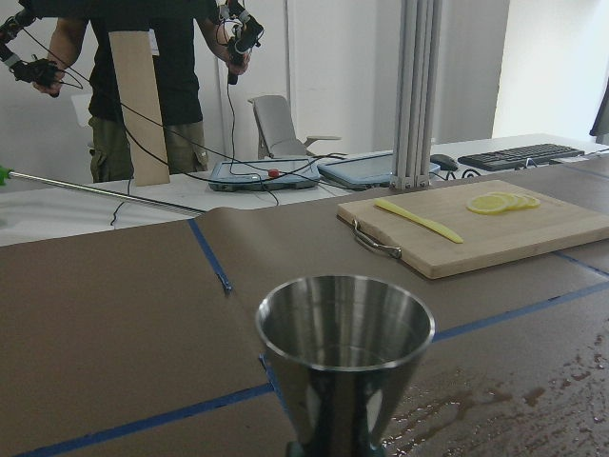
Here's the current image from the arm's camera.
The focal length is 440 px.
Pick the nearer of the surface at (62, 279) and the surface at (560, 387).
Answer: the surface at (560, 387)
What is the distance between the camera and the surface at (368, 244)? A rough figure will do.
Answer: 577 mm
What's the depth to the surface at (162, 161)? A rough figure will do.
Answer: 1174 mm
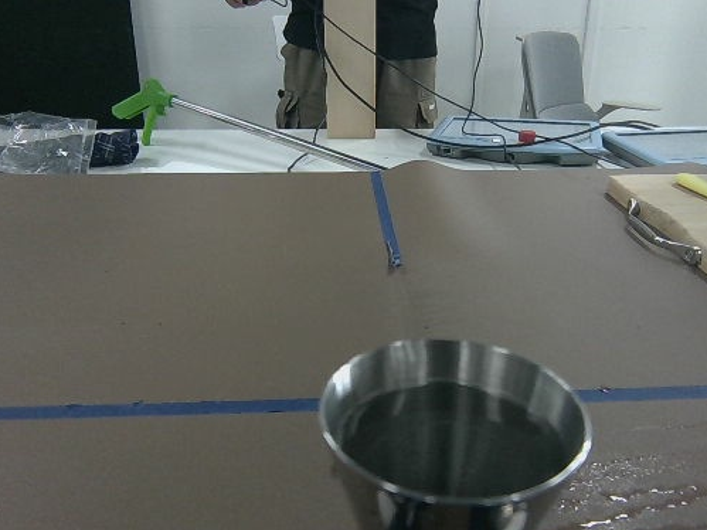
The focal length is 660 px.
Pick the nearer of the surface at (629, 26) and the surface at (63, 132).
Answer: the surface at (63, 132)
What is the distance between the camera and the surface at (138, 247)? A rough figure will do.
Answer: 500 mm
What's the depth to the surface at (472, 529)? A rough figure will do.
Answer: 154 mm
